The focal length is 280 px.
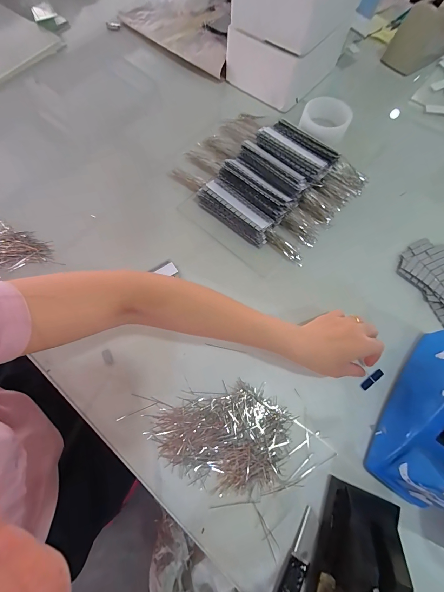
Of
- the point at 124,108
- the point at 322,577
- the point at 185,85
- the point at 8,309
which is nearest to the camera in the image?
the point at 8,309

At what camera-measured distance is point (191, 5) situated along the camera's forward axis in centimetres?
68.6

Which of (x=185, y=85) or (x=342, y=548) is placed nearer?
(x=342, y=548)

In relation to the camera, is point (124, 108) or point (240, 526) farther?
point (124, 108)

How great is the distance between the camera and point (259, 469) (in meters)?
0.353

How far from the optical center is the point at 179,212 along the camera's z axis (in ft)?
1.610

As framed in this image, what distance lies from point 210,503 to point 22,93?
935 millimetres

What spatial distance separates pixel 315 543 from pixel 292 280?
338mm

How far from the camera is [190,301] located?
284 millimetres

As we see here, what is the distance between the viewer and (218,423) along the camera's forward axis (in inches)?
14.50

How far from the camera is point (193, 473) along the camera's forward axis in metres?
0.350

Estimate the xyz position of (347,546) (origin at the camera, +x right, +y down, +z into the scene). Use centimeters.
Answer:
(13.8, 28.0, 32.6)

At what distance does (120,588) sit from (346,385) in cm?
114.7

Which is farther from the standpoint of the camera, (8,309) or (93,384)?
(93,384)

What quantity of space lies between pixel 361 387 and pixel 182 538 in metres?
0.582

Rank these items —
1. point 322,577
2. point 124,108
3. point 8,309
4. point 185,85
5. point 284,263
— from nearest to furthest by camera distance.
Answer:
point 8,309, point 322,577, point 284,263, point 185,85, point 124,108

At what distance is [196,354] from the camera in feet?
1.332

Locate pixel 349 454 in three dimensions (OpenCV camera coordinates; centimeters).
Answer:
(16.1, 20.3, 37.2)

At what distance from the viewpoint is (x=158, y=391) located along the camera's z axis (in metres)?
0.385

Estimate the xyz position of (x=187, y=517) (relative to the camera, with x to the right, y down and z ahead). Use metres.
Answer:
(-0.044, 0.270, 0.339)

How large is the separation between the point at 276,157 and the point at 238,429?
0.449 m

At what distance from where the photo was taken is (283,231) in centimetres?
48.5

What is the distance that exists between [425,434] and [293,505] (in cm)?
17.3
